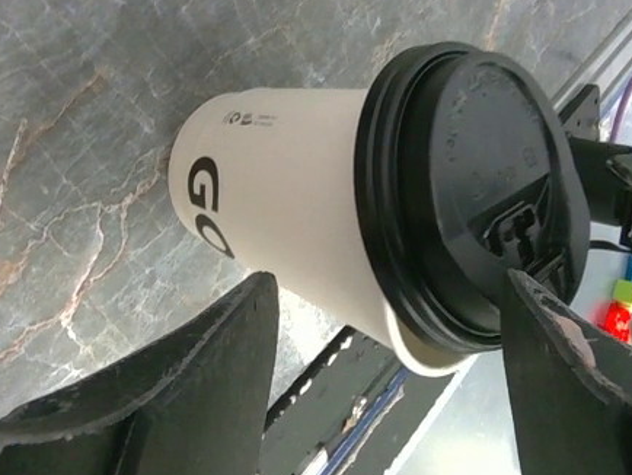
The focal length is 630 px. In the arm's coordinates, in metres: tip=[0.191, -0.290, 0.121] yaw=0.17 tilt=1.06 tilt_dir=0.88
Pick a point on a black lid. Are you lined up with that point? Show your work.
Black lid: at (468, 190)
Going straight down, the gripper lands at: (363, 277)
Gap right in the picture: about 0.027 m
Gap up in the picture: about 0.018 m
Picture right, in the arm's axes = (cos(yaw), sin(yaw)) = (cos(0.17), sin(0.17)) = (0.986, 0.169)
Picture up, in the arm's axes = (-sin(yaw), cos(yaw)) = (-0.169, 0.986)
Move = gap right * picture right + gap up * picture up = 0.027 * (0.986, 0.169) + 0.018 * (-0.169, 0.986) = (0.024, 0.022) m
New position = tip + move = (0.191, -0.290) + (0.024, 0.022) = (0.215, -0.268) m
Length of the move = sqrt(0.024^2 + 0.022^2) = 0.033 m
Lined up (within 0.02 m)? 0.033 >= 0.02, so no
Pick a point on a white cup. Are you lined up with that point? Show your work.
White cup: at (262, 156)
Going straight down, the gripper lands at: (363, 277)
Gap right in the picture: about 0.010 m (as if seen from straight overhead; perspective puts the point's pixel left of the landing spot)
Gap up in the picture: about 0.023 m
Picture right, in the arm's axes = (cos(yaw), sin(yaw)) = (cos(0.17), sin(0.17)) = (0.986, 0.169)
Picture up, in the arm's axes = (-sin(yaw), cos(yaw)) = (-0.169, 0.986)
Move = gap right * picture right + gap up * picture up = 0.010 * (0.986, 0.169) + 0.023 * (-0.169, 0.986) = (0.006, 0.024) m
New position = tip + move = (0.191, -0.290) + (0.006, 0.024) = (0.197, -0.266) m
Length of the move = sqrt(0.006^2 + 0.024^2) = 0.025 m
Lined up (within 0.02 m)? 0.025 >= 0.02, so no
